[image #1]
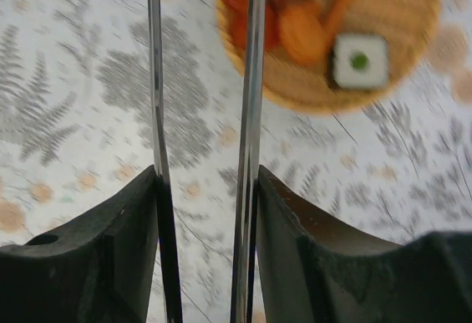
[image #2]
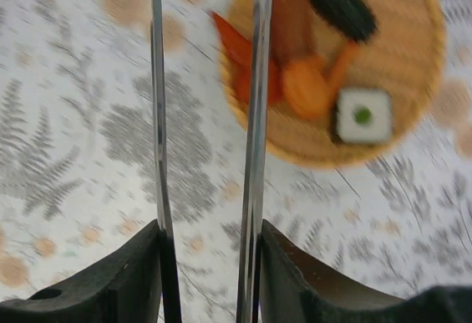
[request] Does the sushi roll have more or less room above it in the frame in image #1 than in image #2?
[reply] Less.
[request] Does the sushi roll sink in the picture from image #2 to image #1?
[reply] No.
